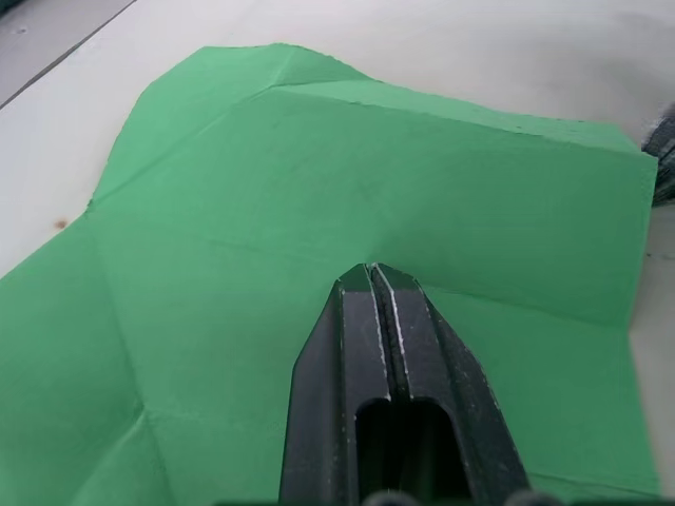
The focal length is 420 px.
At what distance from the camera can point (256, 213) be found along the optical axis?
0.112m

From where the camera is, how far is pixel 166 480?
0.081 m

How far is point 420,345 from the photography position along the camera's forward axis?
6.4cm

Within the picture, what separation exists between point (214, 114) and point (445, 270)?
7.9 centimetres

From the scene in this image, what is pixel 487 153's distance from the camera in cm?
10.5

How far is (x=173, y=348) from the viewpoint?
9.4 cm

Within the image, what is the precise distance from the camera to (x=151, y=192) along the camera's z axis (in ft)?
0.383

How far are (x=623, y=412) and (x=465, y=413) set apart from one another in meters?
0.054

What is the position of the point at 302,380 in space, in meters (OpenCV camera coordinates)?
(-0.005, 0.019, 0.063)

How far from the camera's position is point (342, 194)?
10.9 cm

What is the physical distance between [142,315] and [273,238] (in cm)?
3.7

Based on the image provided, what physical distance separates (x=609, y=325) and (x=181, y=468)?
0.101 meters

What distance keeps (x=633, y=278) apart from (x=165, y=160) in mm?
127

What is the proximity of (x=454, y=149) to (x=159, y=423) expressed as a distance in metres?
0.094

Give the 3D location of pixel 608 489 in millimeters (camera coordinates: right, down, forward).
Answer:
(52, 46, 79)

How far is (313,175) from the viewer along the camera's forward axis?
112 millimetres

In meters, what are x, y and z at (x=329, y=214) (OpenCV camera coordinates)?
(-0.002, -0.010, 0.109)

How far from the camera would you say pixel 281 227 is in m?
0.110
